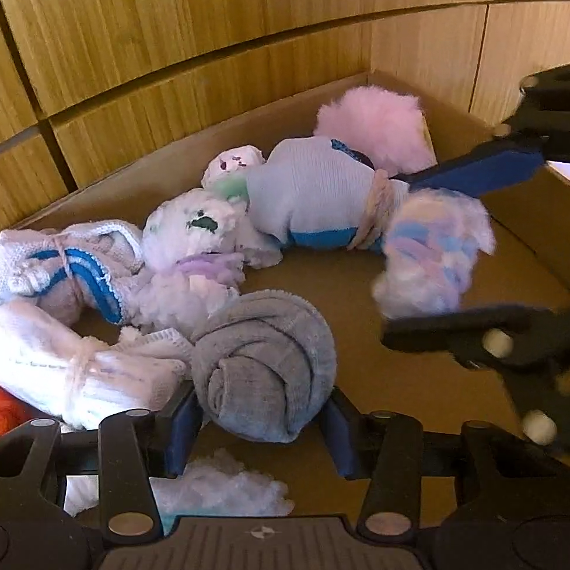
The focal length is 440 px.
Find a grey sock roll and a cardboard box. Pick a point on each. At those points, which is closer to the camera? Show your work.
Grey sock roll: pixel (264, 363), depth ≈ 12.4 cm
Cardboard box: pixel (559, 239), depth ≈ 18.2 cm
Depths: 12.4 < 18.2
Closer: grey sock roll
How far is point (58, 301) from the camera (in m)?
0.173
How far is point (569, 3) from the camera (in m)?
0.289
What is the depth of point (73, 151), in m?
0.179
